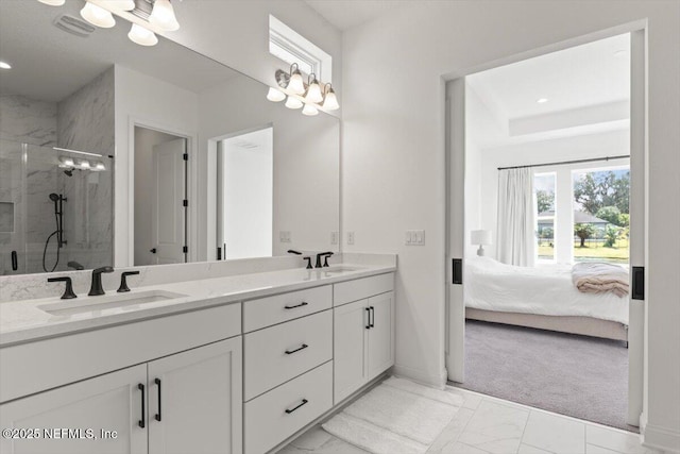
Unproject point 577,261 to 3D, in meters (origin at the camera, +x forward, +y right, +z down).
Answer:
(5.97, 4.10, 0.59)

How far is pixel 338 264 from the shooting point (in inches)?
114

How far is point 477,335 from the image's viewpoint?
148 inches

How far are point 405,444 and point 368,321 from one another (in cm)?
76

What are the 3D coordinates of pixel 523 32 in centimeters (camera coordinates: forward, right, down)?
(216, 115, -122)

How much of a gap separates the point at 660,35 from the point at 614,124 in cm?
402

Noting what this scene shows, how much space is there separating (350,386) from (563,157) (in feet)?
18.8

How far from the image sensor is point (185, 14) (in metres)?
1.89

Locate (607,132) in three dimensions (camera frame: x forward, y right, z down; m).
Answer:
(5.51, 4.26, -1.51)

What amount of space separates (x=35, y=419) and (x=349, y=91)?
2.78 meters

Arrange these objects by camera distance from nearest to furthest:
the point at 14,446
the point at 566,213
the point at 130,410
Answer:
the point at 14,446 < the point at 130,410 < the point at 566,213

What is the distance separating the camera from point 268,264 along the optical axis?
2.43 metres

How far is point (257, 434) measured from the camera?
5.13 feet

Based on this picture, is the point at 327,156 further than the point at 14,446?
Yes

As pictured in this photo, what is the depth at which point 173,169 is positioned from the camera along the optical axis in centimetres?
189

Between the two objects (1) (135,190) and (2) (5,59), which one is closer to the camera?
(2) (5,59)

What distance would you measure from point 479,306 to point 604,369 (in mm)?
1408

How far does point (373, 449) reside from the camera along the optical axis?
178 centimetres

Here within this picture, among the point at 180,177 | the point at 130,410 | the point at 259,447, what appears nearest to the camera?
the point at 130,410

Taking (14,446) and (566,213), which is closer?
(14,446)

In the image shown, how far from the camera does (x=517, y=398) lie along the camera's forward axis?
234 centimetres

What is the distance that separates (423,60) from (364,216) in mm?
1255

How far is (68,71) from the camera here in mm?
1501
